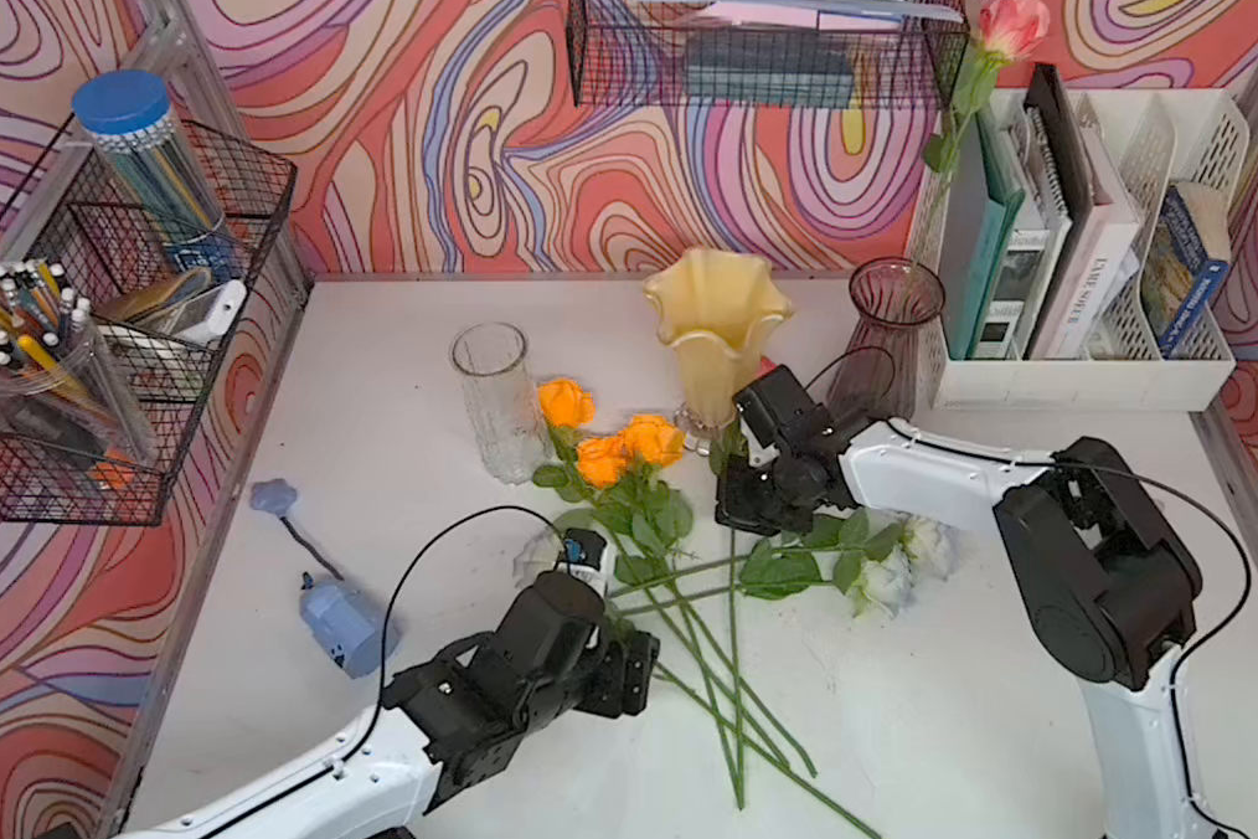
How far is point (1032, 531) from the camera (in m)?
0.549
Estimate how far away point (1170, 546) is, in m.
0.570
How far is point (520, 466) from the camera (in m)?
0.998
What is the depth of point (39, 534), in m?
0.783
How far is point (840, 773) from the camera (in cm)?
83.0
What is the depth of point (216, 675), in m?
0.912
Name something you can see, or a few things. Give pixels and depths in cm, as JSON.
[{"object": "blue small box", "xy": [1180, 281], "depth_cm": 103.0}, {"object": "blue lid pencil jar", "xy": [137, 114], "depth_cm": 70.3}, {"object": "clear cup of pens", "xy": [26, 335], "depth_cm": 57.5}, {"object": "black wire pen basket", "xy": [73, 372], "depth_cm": 63.1}, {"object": "white book", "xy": [1107, 243], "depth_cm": 91.6}]
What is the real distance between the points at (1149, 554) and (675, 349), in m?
0.454
